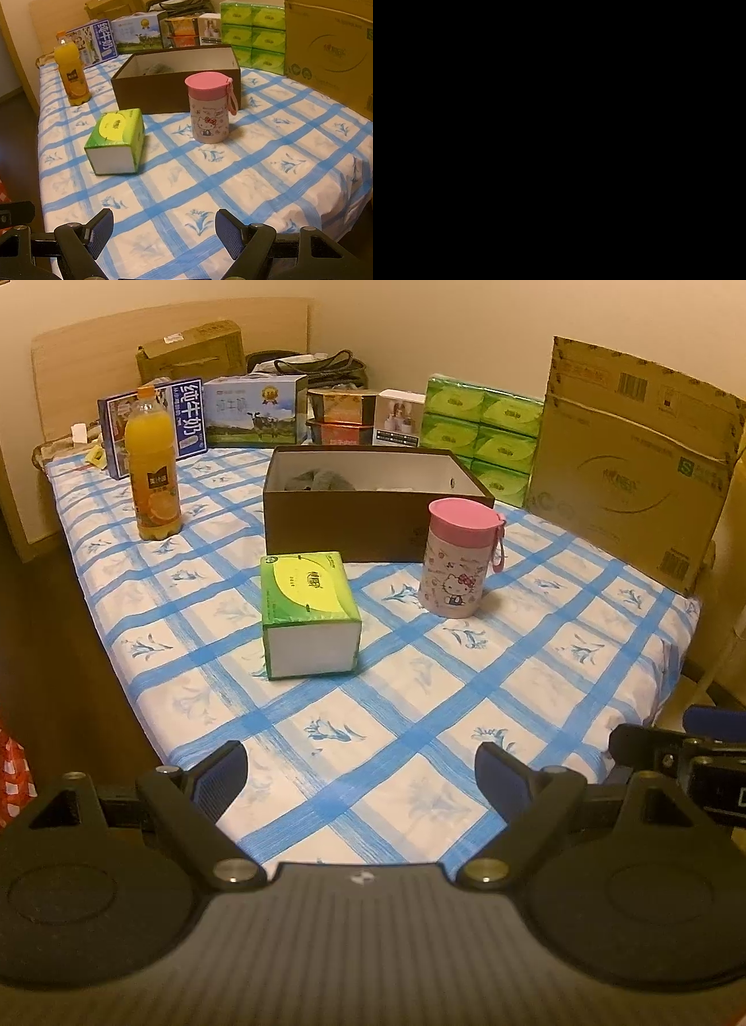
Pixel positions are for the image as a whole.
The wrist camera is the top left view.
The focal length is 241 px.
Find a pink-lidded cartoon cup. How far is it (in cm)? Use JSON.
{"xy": [208, 107], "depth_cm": 47.6}
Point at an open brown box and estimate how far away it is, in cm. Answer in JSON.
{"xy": [177, 84], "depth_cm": 59.0}
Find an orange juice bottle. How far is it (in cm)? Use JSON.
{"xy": [72, 78], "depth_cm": 75.6}
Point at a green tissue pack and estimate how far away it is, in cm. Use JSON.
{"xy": [117, 139], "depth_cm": 45.5}
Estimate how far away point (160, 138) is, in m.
0.57
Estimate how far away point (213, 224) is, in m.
0.37
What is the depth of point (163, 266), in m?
0.33
